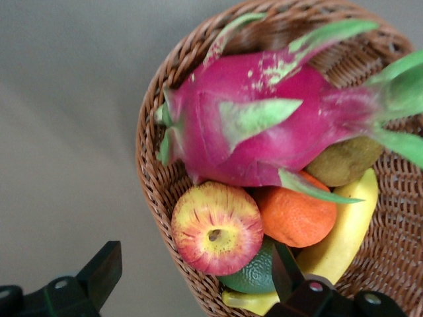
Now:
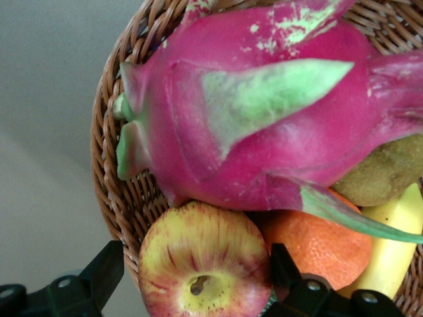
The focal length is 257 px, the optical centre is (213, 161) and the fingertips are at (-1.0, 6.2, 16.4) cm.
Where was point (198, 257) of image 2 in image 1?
[214, 216]
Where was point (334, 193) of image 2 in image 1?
[308, 176]
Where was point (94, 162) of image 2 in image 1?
[138, 153]
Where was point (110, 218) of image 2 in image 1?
[148, 193]
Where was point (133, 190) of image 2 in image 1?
[164, 174]
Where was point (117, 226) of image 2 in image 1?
[152, 199]
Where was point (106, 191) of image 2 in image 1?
[145, 174]
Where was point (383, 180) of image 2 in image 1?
[343, 167]
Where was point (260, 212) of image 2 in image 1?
[255, 187]
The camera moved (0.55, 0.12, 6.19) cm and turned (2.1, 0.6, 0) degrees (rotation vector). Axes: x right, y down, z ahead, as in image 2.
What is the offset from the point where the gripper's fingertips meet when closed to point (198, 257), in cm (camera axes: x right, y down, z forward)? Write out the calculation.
Same point in image 1: (214, 216)
Lens distortion: small
Without the rotation = (214, 216) rotated by (-2.1, -0.6, 0) degrees = (211, 226)
Disparity in y = 226 - 257 = -31 px
Pixels from centre = 226 - 161 = 65 px
Depth = (focal length * move down - pixels from centre * move ahead) / disparity = (257 * 0.12 - 65 * 6.19) / (-31) = (30.84 - 402.35) / (-31) = -371.51 / (-31) = 12.0 cm
Right of the camera = (x - centre x) * depth / focal length = (198 - 213) * 12.0 / 257 = -0.7 cm
Down from the camera = (y - centre y) * depth / focal length = (257 - 161) * 12.0 / 257 = 4.5 cm
From the fingertips = (right, down, depth) - fingertips = (-0.7, 4.5, 12.0) - (-1.0, 6.2, 16.4) = (0.3, -1.7, -4.4) cm
Would the fingertips close on that exact spot? no
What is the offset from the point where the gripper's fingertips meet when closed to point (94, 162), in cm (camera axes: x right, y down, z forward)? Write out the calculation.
Same point in image 1: (138, 153)
Lens distortion: small
Without the rotation = (138, 153) rotated by (-2.1, -0.6, 0) degrees = (135, 162)
Disparity in x = 135 - 94 = 41 px
Pixels from centre = 135 - 213 = -78 px
Depth = (focal length * move right - pixels from centre * move ahead) / disparity = (257 * 0.55 - (-78) * 6.19) / 41 = (141.35 - (-482.82)) / 41 = 624.17 / 41 = 15.2 cm
Right of the camera = (x - centre x) * depth / focal length = (94 - 213) * 15.2 / 257 = -7.0 cm
Down from the camera = (y - centre y) * depth / focal length = (162 - 161) * 15.2 / 257 = 0.1 cm
From the fingertips = (right, down, depth) - fingertips = (-7.0, 0.1, 15.2) - (-1.0, 6.2, 16.4) = (-6.0, -6.1, -1.2) cm
Would the fingertips close on that exact spot? no
